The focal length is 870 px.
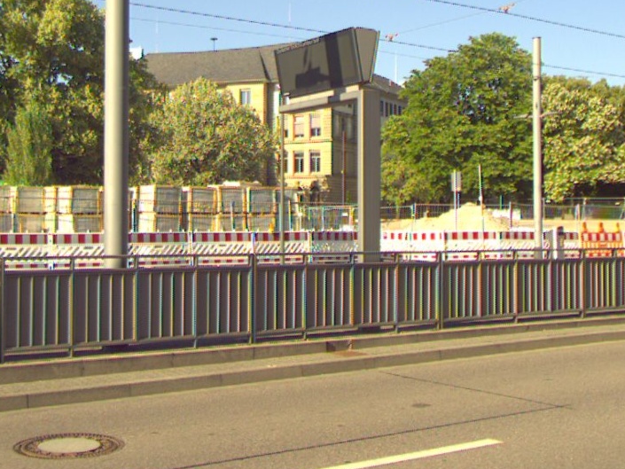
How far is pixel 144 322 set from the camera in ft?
28.7

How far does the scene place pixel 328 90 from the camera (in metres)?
11.0

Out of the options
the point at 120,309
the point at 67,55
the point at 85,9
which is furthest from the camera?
the point at 85,9

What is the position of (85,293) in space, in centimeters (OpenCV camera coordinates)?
(-221, 56, 830)

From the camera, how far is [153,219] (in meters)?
26.0

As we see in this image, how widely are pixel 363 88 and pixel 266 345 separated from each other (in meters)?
3.29

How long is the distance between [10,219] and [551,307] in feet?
59.1

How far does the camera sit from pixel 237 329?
951cm

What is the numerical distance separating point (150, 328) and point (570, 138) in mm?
77473

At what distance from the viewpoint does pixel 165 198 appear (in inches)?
1031

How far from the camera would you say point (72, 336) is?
8106 millimetres

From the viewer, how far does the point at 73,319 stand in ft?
27.3

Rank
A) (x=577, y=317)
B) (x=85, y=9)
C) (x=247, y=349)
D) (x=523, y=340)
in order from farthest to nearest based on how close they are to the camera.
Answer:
(x=85, y=9), (x=577, y=317), (x=523, y=340), (x=247, y=349)

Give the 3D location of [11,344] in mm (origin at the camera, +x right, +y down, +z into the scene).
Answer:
(-2758, 974, 7762)

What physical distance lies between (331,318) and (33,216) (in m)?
18.8

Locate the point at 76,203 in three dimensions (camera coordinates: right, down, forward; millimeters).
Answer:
(-7101, -879, 25521)

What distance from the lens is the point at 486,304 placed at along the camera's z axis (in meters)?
12.0

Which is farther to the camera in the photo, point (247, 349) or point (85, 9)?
point (85, 9)

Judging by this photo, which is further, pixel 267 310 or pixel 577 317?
pixel 577 317

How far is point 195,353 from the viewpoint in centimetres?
900

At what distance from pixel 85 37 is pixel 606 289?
186 feet

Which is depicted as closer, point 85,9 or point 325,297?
point 325,297

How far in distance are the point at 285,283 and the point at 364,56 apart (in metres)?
2.96
